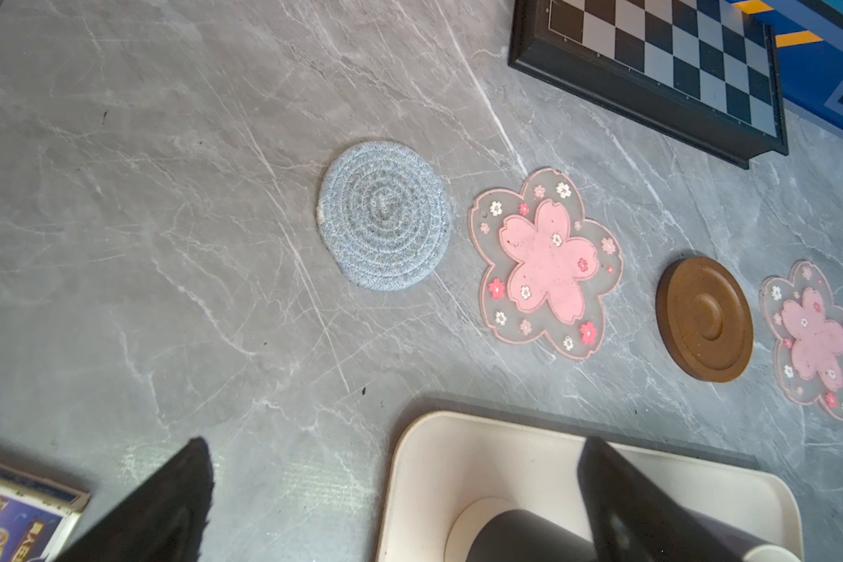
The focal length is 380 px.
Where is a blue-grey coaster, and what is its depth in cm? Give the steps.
Pixel: (385, 207)
Opposite edges: (344, 151), (423, 278)
Size in the image = sqrt((423 - 344)^2 + (278 - 151)^2) = 150 px
True size: about 10.7 cm
Depth = focal length * true size / size in the image = 380 * 10.7 / 150 = 27.1 cm
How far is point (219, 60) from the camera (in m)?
0.276
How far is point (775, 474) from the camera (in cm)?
35.2
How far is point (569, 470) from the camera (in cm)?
28.8
